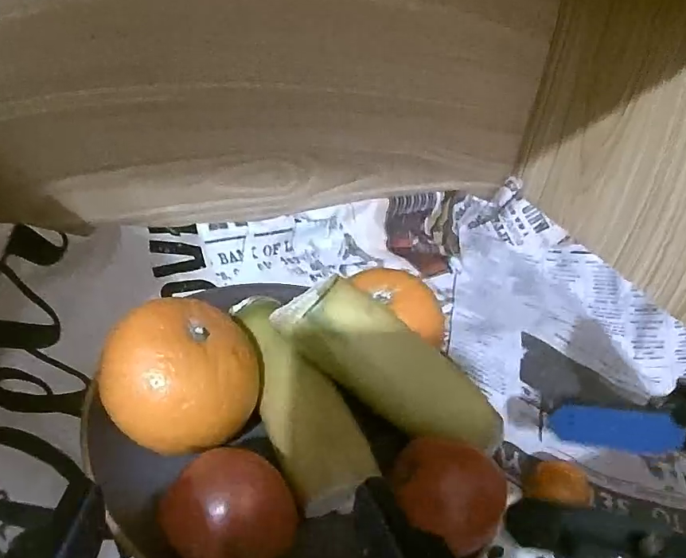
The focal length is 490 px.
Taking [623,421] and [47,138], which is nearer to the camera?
[623,421]

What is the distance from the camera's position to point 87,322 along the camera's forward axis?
254 millimetres

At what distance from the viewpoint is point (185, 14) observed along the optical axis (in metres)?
0.252

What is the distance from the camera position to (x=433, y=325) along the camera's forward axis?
0.243m

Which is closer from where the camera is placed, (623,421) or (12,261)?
(623,421)

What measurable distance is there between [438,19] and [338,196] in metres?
0.173

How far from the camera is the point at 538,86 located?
45.2cm

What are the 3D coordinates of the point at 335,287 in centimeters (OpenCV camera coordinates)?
(-0.3, 0.3, 19.5)

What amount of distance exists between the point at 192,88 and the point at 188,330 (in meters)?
0.178

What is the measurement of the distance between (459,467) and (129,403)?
123mm

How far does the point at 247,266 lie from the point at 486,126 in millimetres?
272

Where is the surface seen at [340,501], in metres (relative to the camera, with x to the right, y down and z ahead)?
(0.001, 0.084, 0.173)

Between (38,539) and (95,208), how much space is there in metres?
0.256

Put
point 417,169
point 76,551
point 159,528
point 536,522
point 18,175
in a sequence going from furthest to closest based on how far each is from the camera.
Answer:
1. point 417,169
2. point 18,175
3. point 159,528
4. point 536,522
5. point 76,551

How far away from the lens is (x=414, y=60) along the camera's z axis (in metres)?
0.362

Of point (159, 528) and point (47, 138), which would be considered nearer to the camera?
point (159, 528)

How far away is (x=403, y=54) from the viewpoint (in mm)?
354

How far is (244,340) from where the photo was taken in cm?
19.7

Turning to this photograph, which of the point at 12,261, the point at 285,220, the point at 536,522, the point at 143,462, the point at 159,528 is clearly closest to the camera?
the point at 536,522

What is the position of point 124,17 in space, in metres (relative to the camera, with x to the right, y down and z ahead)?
(-0.112, -0.156, 0.232)

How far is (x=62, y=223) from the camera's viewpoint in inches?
10.77

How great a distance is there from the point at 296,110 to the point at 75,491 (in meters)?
0.297

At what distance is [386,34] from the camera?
1.100 ft
